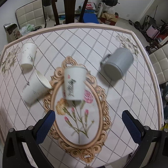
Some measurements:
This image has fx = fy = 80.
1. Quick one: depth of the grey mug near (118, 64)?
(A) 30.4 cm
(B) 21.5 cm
B
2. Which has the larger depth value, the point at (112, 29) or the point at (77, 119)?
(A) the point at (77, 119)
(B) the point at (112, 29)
B
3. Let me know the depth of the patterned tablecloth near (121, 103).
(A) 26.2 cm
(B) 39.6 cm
A
